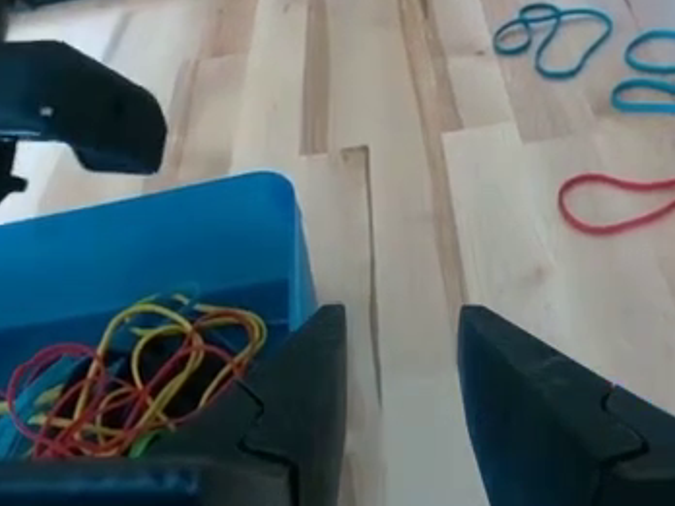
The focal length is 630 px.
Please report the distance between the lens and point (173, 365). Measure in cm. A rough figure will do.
27 cm.
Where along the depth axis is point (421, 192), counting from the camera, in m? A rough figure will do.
That's 0.34 m.
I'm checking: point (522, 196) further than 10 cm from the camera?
Yes
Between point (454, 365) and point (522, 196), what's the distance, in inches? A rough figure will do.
Estimated: 4 in.
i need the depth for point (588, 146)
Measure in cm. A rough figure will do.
Roughly 34 cm.
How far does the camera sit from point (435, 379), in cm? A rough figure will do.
Estimated at 27 cm.
